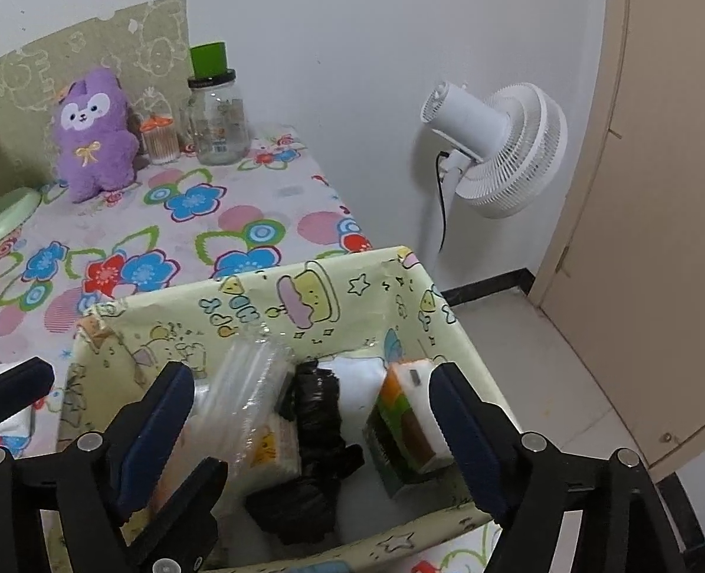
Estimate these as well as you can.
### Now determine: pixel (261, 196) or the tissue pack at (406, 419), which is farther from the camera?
Of the two, pixel (261, 196) and the tissue pack at (406, 419), the farther is pixel (261, 196).

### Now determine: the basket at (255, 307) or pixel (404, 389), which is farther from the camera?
Of the two, the basket at (255, 307) and pixel (404, 389), the farther is the basket at (255, 307).

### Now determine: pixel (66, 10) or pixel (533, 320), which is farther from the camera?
Of the two, pixel (66, 10) and pixel (533, 320), the farther is pixel (533, 320).

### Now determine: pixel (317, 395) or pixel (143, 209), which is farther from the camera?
Of the two, pixel (317, 395) and pixel (143, 209), the farther is pixel (143, 209).

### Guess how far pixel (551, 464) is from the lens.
From the viewpoint of this photo, pixel (551, 464) is 6.9 cm away.

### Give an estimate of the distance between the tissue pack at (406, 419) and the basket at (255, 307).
The actual distance between the tissue pack at (406, 419) and the basket at (255, 307) is close to 10.4 cm.

